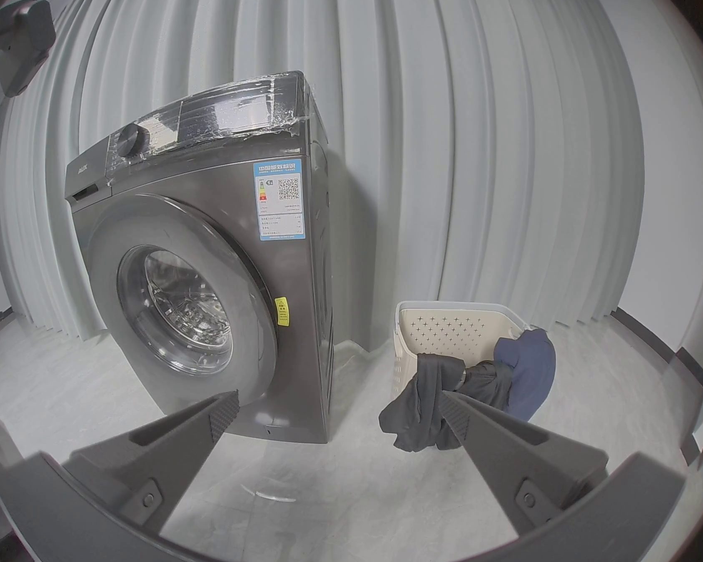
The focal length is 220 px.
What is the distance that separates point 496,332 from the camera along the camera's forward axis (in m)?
0.63

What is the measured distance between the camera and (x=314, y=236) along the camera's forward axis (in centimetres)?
32.1

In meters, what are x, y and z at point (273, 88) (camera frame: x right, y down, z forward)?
(-0.097, -0.255, 0.217)

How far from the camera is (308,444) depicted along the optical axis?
54.4 centimetres

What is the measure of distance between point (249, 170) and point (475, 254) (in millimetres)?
820

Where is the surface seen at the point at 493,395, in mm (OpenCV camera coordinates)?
(323, 255, 408)

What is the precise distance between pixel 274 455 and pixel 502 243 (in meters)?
1.14

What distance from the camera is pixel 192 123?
0.22 metres

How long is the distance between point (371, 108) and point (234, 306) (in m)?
0.73

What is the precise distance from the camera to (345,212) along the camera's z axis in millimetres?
781

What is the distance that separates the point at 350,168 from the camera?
72.9 centimetres

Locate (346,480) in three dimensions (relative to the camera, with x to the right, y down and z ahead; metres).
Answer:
(-0.002, 0.534, 0.452)

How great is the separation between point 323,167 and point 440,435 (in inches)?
28.70

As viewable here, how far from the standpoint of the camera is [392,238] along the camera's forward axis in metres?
0.82

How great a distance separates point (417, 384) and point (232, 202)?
479 millimetres

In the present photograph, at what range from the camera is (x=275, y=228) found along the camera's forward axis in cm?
29.4

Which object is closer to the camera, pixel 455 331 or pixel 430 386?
pixel 430 386

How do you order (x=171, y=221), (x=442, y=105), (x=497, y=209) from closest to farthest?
(x=171, y=221)
(x=442, y=105)
(x=497, y=209)

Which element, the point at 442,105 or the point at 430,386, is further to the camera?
the point at 442,105

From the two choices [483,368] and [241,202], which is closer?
[241,202]

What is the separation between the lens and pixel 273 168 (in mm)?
261

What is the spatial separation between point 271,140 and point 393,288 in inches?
29.96

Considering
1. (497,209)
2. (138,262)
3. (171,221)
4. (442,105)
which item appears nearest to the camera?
(171,221)
